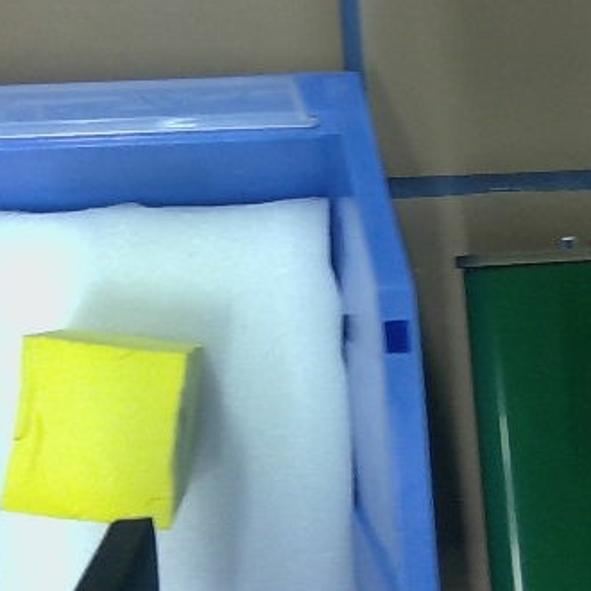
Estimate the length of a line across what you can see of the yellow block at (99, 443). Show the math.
True size ≈ 6.2 cm
Edges: (91, 517), (113, 336)
Size in pixels = √((113 - 91)² + (517 - 336)²) = 182 px
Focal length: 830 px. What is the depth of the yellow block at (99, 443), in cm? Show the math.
Depth = focal length · true size / size in pixels = 830 · 6.2 / 182 = 28.3 cm
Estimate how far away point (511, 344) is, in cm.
32.6
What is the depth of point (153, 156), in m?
0.332
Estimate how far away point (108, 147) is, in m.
0.323
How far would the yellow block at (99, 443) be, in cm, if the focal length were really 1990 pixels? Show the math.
Depth = focal length · true size / size in pixels = 1990 · 6.2 / 182 = 67.8 cm
